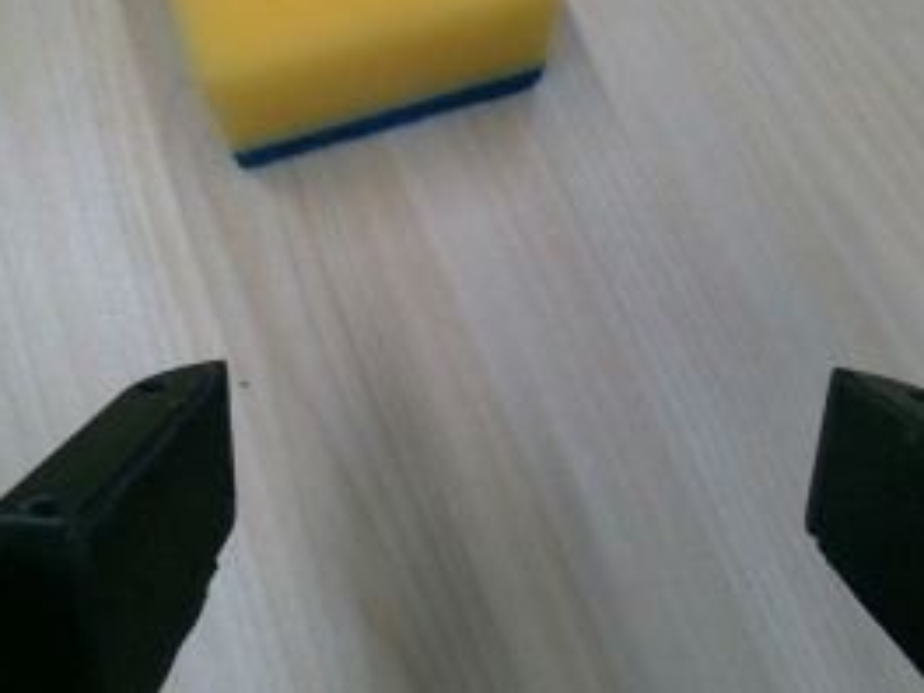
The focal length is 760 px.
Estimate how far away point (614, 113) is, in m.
0.168
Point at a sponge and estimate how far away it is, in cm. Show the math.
Position in the image: (362, 26)
Opposite edges: (187, 45), (547, 45)
Apparent span = 547 − 187 = 360 px
Physical span ≈ 6.8 cm
Depth = focal length × physical span ÷ apparent span = 760 × 6.8 ÷ 360 = 14.4 cm
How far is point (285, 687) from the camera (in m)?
0.141
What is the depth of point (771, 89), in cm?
17.1
